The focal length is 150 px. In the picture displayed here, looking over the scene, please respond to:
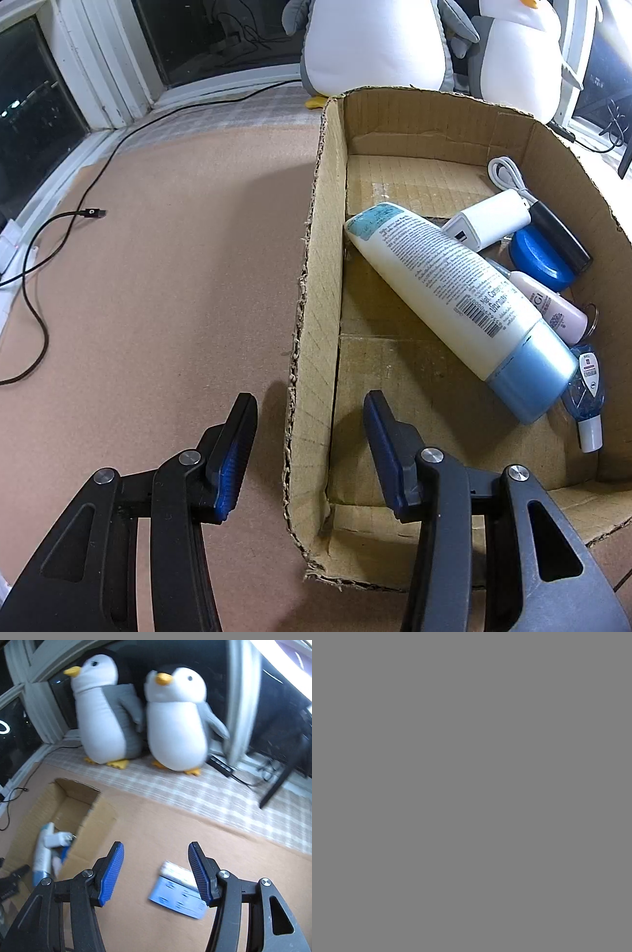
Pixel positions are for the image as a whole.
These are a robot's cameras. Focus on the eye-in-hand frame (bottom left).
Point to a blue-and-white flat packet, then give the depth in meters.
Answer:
[179,894], 0.163 meters

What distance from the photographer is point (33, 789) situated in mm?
373

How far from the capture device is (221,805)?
246 millimetres

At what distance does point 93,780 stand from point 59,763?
0.223 metres

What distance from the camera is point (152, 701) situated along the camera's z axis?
0.715 feet

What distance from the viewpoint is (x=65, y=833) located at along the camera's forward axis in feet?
0.714

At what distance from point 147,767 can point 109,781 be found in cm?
9.1

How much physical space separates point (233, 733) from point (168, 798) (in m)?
0.187

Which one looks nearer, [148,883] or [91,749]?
[148,883]

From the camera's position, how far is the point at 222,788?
10.52 inches

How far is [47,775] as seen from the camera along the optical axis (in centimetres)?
39.8

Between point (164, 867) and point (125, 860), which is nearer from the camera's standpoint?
point (164, 867)

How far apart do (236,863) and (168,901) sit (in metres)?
0.114

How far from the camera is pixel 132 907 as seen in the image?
16.4 cm

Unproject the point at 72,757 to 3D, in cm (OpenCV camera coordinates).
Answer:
(-27.9, -13.4, 43.0)

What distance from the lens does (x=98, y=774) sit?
34.6cm

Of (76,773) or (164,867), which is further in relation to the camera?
(76,773)

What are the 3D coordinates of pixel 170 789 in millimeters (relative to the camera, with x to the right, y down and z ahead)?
(27, -13, 284)
